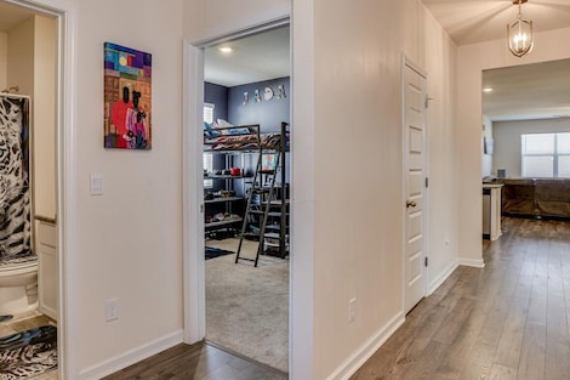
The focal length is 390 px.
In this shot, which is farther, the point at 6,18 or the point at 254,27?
the point at 6,18

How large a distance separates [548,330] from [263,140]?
12.0ft

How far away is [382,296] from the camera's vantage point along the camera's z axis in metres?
2.76

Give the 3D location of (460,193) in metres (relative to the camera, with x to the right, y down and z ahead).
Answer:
(2.14, 0.03, 4.90)

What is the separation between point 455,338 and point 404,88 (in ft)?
6.09

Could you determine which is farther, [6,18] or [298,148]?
[6,18]

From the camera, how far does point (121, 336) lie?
2.30 metres

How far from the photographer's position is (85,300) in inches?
83.0

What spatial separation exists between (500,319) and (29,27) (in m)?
4.69

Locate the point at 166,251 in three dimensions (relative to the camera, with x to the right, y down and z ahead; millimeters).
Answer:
(-782, 403, 2555)

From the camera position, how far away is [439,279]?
4090 millimetres

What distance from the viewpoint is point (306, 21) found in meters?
1.90

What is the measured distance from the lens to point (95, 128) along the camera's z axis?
2.10 metres

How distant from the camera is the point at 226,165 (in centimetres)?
731

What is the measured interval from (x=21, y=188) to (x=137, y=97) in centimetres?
212

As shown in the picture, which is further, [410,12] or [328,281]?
[410,12]

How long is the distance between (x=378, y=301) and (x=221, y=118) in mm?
5559

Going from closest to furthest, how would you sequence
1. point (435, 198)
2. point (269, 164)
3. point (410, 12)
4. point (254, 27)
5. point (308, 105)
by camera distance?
point (308, 105), point (254, 27), point (410, 12), point (435, 198), point (269, 164)

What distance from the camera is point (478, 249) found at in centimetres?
479

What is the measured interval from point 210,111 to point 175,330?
5.28 m

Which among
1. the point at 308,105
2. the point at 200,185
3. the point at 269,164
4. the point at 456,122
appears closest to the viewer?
the point at 308,105

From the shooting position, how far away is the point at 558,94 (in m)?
7.72

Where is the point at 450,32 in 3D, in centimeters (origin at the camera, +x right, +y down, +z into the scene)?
(180, -173, 425)
